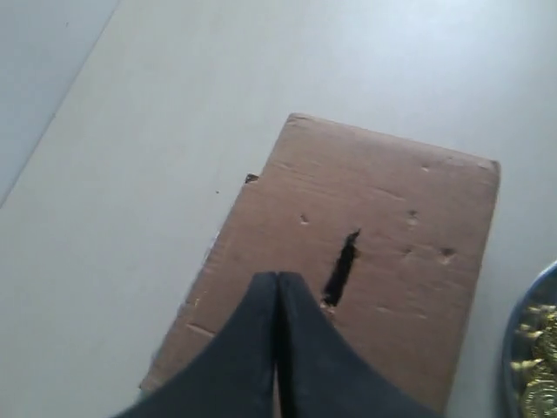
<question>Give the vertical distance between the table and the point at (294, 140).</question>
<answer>10.6 cm</answer>
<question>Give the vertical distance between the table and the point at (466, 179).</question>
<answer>10.7 cm</answer>
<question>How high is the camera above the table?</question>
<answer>33.2 cm</answer>
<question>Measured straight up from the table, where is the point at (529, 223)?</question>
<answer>0.0 cm</answer>
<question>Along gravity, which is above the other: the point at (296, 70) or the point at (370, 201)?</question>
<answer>The point at (370, 201)</answer>
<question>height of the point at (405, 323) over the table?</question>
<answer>10.7 cm</answer>
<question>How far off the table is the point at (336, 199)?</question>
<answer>10.6 cm</answer>
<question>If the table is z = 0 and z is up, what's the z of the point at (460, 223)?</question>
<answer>10.7 cm</answer>
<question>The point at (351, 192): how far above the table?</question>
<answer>10.7 cm</answer>
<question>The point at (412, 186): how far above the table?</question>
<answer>10.7 cm</answer>
